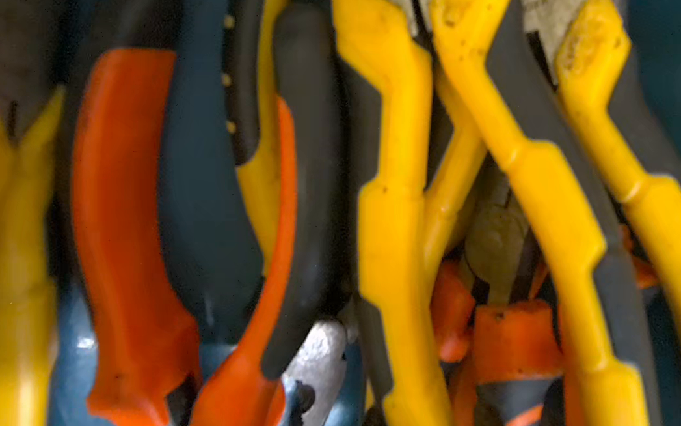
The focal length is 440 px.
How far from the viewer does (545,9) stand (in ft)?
0.230

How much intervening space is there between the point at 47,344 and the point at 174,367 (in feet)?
0.071

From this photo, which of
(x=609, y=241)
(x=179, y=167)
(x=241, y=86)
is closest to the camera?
(x=609, y=241)

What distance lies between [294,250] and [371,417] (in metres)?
0.035

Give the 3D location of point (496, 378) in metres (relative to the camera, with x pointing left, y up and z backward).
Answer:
(-0.033, -0.032, -0.088)

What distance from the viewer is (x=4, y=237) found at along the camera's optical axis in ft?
0.267

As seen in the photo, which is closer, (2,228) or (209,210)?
(2,228)

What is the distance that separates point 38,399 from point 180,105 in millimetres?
57

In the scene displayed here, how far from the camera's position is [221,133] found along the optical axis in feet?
0.350

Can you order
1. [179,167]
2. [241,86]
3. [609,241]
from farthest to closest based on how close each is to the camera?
[179,167] → [241,86] → [609,241]

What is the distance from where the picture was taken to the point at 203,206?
11.1 cm

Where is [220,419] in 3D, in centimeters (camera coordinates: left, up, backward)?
(2.2, -3.7, -9.3)

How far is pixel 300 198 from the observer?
76 millimetres

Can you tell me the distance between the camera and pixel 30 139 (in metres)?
0.081

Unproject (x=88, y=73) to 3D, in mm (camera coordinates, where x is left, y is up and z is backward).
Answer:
(41, 22, -82)

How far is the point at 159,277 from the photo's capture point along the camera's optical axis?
3.86 inches

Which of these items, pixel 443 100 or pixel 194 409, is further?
pixel 194 409

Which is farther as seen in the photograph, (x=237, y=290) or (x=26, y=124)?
(x=237, y=290)

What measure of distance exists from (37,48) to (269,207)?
0.042 m

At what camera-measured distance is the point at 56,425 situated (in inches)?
4.74

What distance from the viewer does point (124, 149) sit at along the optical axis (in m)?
0.087

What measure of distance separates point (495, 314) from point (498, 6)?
57mm
